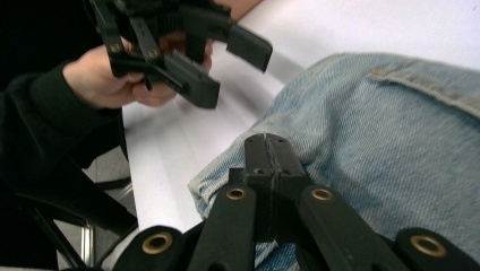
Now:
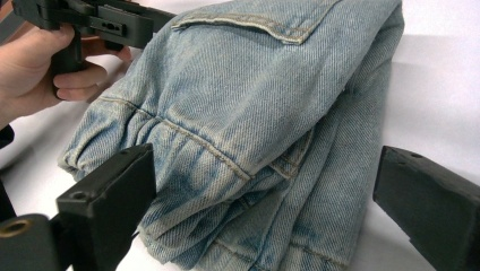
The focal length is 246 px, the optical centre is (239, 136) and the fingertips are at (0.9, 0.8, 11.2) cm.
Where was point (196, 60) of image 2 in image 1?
[411, 152]
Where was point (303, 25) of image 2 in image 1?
out of view
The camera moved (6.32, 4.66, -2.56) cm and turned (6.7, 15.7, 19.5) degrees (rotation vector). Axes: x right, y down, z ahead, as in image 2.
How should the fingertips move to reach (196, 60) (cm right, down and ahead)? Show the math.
Match in image 1: (411, 152)
Lens distortion: small
Without the rotation = (411, 152) rotated by (-6.7, -15.7, -19.5) degrees = (327, 136)
Parallax in x = 327 - 196 = 131 px
Pixels from centre = 327 - 239 = 88 px
Depth = (focal length × move right - pixels from centre × move ahead) / parallax = (246 × 6.32 - 88 × (-2.56)) / 131 = (1554.72 - (-225.28)) / 131 = 1780 / 131 = 13.6 cm
Right of the camera = (x - centre x) × depth / focal length = (196 - 239) × 13.6 / 246 = -2.4 cm
Down from the camera = (y - centre y) × depth / focal length = (60 - 136) × 13.6 / 246 = -4.2 cm
From the fingertips = (right, down, depth) - fingertips = (-2.4, -4.2, 13.6) - (0.9, 0.8, 11.2) = (-3.3, -5.0, 2.4) cm
Would closing now pinch that exact spot? no
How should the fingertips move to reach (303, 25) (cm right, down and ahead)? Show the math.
Match in image 1: out of view, so can't triangulate
Estimated depth ≈ 12.7 cm
Right of the camera = (x - centre x) × depth / focal length = (303 - 239) × 12.7 / 246 = 3.3 cm
Down from the camera = (y - centre y) × depth / focal length = (25 - 136) × 12.7 / 246 = -5.7 cm
From the fingertips = (right, down, depth) - fingertips = (3.3, -5.7, 12.7) - (0.9, 0.8, 11.2) = (2.4, -6.5, 1.5) cm
Would closing now pinch that exact spot? no
